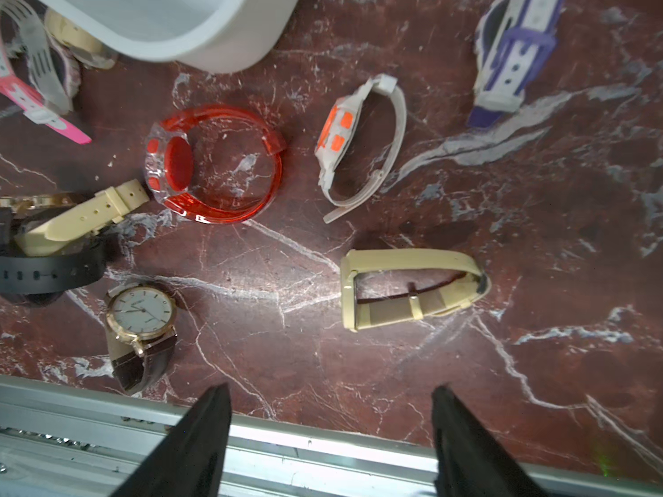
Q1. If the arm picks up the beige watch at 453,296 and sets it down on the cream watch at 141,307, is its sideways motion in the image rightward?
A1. no

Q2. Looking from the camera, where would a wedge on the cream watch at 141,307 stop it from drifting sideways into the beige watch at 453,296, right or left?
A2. right

